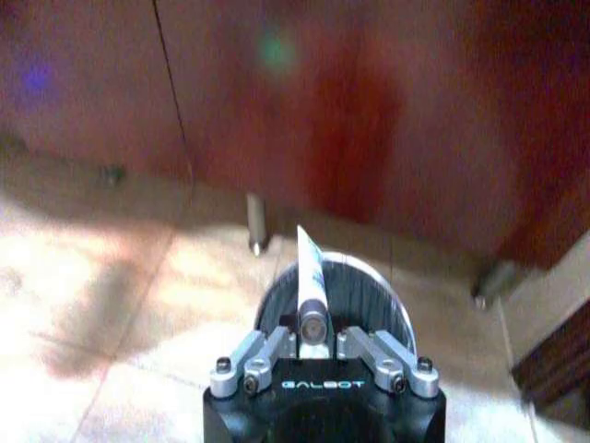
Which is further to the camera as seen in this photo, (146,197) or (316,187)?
(146,197)

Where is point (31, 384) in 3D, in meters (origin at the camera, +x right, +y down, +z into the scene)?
(-0.559, 0.248, 0.632)

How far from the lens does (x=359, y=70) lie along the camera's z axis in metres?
0.45

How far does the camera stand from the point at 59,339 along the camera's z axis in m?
0.69

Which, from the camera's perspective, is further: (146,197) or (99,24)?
(146,197)

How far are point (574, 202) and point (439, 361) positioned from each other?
1.168ft

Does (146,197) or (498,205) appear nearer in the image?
(498,205)

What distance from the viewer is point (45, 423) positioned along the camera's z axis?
597mm

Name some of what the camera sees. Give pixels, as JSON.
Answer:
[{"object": "small white tube", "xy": [311, 291]}, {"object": "round black trash bin", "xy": [369, 301]}]

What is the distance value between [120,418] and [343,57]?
0.66 meters

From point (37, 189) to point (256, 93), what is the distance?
2.728ft

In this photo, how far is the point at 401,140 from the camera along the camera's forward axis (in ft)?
1.68

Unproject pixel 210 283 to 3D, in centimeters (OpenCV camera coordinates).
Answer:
(-22.4, 10.9, 77.8)

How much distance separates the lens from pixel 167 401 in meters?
0.63

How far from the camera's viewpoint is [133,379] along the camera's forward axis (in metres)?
0.65

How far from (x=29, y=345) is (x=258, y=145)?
62.3 cm

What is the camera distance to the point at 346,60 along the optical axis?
45.0 cm

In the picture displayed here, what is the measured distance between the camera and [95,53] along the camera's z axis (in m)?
0.55
